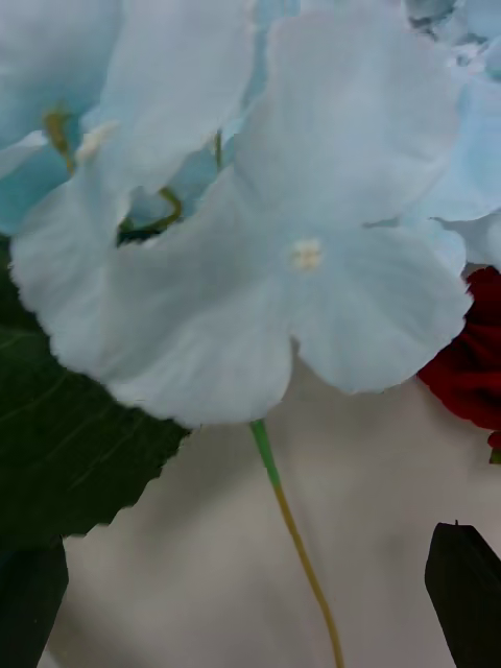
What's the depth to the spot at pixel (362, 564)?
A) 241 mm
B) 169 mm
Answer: B
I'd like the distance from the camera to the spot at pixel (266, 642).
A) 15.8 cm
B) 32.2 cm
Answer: A
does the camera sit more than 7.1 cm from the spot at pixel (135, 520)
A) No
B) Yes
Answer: B
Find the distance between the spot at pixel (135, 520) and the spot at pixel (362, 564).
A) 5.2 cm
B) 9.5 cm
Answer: B
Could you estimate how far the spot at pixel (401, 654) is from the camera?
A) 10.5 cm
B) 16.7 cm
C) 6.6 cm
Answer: B
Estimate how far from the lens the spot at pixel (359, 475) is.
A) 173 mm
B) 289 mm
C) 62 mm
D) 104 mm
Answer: A
